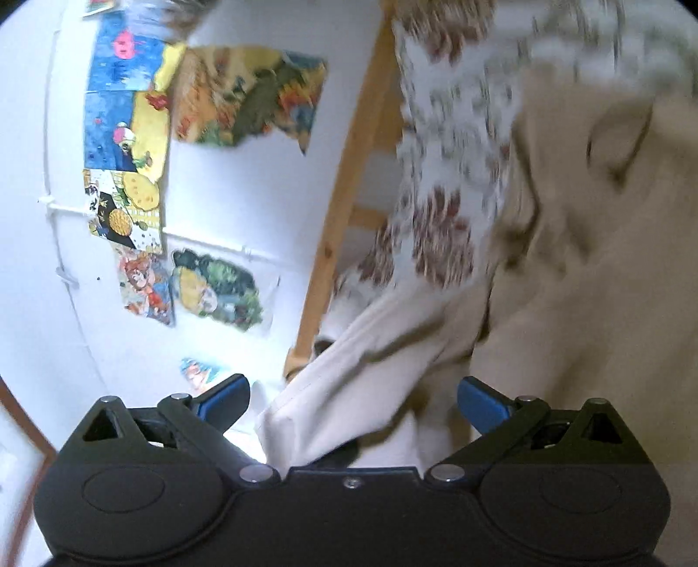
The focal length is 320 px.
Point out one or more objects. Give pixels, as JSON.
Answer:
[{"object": "beige garment", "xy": [349, 393]}]

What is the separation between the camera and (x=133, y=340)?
1.123 meters

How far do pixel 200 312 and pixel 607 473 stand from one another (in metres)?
1.111

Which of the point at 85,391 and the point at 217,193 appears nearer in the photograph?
the point at 217,193

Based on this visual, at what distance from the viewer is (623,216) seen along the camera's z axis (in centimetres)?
14.3

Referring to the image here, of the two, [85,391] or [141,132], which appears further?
[85,391]

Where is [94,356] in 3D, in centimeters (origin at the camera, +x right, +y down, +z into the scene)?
(-130.7, 28.0, 123.1)

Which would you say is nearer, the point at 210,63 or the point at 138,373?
the point at 210,63

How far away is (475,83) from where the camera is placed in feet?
0.985

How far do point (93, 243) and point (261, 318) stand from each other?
694mm

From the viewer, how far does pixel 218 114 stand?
2.090 feet

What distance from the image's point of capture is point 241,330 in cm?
102.9

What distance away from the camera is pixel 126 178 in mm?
719

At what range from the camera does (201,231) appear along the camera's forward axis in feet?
2.714

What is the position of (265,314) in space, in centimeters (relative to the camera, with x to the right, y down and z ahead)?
(-27.3, 4.1, 97.9)

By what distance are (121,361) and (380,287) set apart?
1.286 metres

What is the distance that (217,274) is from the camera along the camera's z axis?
2.974ft

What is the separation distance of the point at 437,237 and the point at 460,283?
0.079 meters
